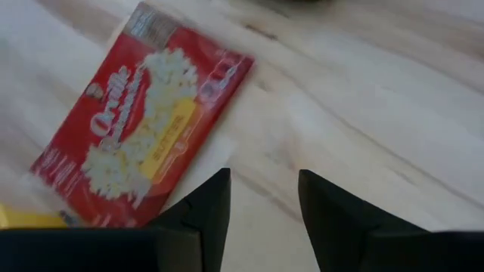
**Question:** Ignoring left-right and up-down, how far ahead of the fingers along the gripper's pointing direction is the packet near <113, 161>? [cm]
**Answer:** 6.6

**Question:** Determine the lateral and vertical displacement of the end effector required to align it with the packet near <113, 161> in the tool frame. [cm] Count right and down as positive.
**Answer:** [-10.5, 2.4]

